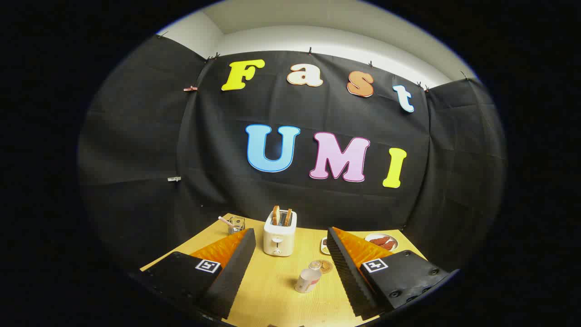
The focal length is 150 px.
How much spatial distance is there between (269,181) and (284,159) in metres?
0.175

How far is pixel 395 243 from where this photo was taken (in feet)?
1.922

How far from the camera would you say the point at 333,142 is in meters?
0.852

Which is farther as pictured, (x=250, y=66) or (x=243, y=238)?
(x=250, y=66)

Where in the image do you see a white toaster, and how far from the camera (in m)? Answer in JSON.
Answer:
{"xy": [279, 238], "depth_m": 0.492}

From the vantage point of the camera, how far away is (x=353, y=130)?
0.850 metres

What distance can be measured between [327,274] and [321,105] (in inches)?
39.75

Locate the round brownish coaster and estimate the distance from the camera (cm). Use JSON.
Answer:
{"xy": [325, 266], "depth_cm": 46.9}

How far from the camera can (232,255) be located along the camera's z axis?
0.085 meters

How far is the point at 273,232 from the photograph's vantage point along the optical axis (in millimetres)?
494

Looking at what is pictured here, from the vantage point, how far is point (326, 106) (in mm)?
839

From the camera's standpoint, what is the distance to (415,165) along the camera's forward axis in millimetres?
875

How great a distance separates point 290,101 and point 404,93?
3.106 feet

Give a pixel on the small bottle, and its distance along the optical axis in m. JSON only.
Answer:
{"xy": [307, 280], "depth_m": 0.306}

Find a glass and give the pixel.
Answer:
(236, 224)

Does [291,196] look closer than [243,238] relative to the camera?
No

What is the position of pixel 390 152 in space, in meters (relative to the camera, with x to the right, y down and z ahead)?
(0.654, -0.134, 0.861)

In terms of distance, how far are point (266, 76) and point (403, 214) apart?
1579 millimetres

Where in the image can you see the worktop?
(268, 290)

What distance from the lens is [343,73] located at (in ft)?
2.684

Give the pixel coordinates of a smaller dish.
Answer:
[324, 245]

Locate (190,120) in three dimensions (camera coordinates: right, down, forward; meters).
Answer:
(-0.733, -0.396, 0.808)
